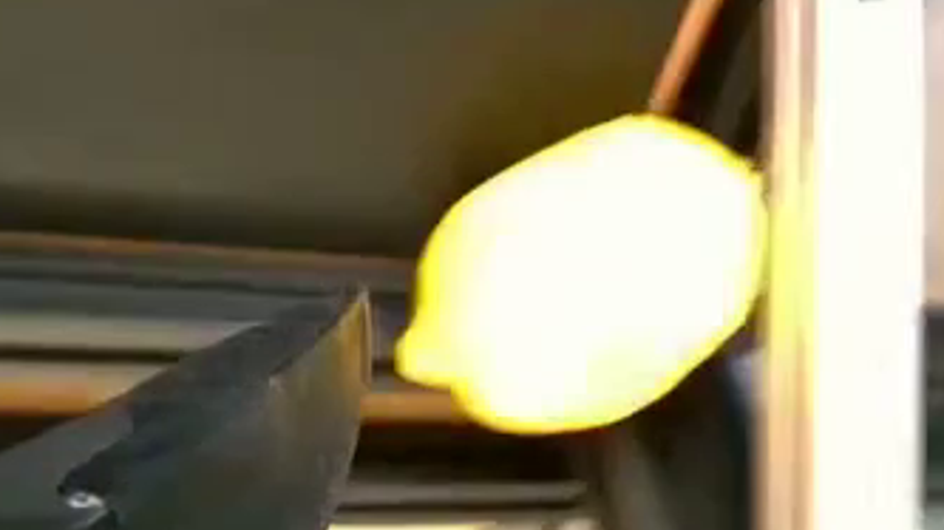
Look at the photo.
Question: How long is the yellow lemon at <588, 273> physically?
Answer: I'd put the yellow lemon at <588, 273> at 7.6 cm.

